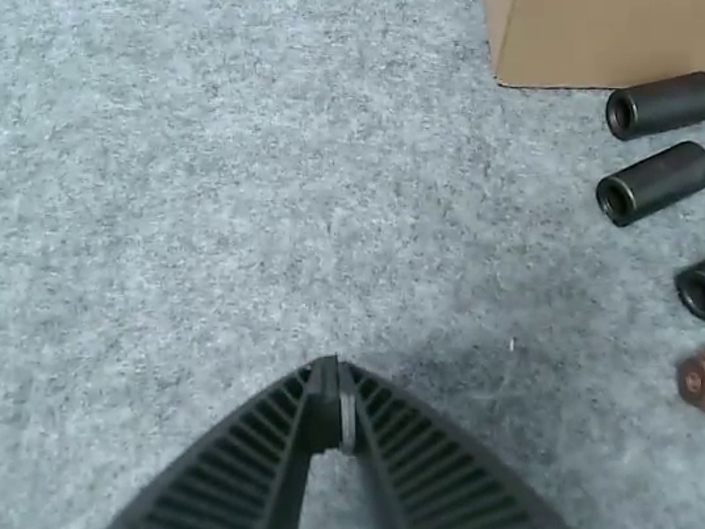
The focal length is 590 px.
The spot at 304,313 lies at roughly 19 cm from the camera.
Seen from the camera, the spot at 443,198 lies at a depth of 21 cm.
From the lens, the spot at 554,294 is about 19 cm away.
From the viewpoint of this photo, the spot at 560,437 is 17 cm away.
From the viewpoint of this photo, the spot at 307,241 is 20 cm away.
